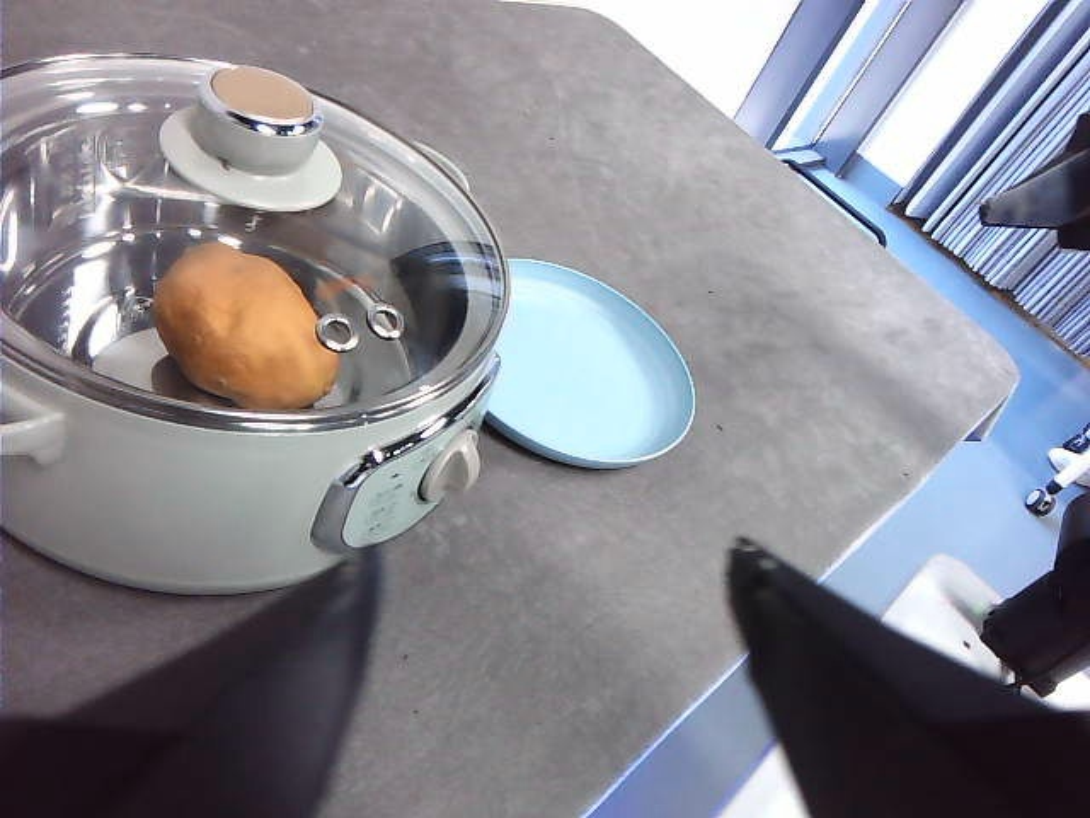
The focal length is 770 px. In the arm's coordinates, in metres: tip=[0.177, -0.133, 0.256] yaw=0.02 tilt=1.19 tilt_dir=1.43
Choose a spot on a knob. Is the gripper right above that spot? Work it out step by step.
Knob: pixel (258, 116)
Where the gripper would land: below the image
Gap right in the image ≈ -0.101 m
Gap up in the image ≈ 0.211 m
Image right, in the arm's axes = (cos(yaw), sin(yaw)) = (cos(0.02), sin(0.02)) = (1.000, 0.020)
Image up, in the arm's axes = (-sin(yaw), cos(yaw)) = (-0.020, 1.000)
Move = gap right · image right + gap up · image up = -0.101 · (1.000, 0.020) + 0.211 · (-0.020, 1.000) = (-0.105, 0.209) m
Target = tip + move = (0.177, -0.133) + (-0.105, 0.209) = (0.072, 0.076) m
Length of the move = √((-0.105)² + 0.209²) = 0.234 m
Lined up (within 0.02 m)? 0.234 ≥ 0.02, so no
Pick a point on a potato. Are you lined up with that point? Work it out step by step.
Potato: pixel (244, 326)
Where the gripper would land: below the image
Gap right in the image ≈ -0.094 m
Gap up in the image ≈ 0.200 m
Image right, in the arm's axes = (cos(yaw), sin(yaw)) = (cos(0.02), sin(0.02)) = (1.000, 0.020)
Image up, in the arm's axes = (-sin(yaw), cos(yaw)) = (-0.020, 1.000)
Move = gap right · image right + gap up · image up = -0.094 · (1.000, 0.020) + 0.200 · (-0.020, 1.000) = (-0.098, 0.198) m
Target = tip + move = (0.177, -0.133) + (-0.098, 0.198) = (0.079, 0.065) m
Length of the move = √((-0.098)² + 0.198²) = 0.221 m
Lined up (within 0.02 m)? 0.221 ≥ 0.02, so no
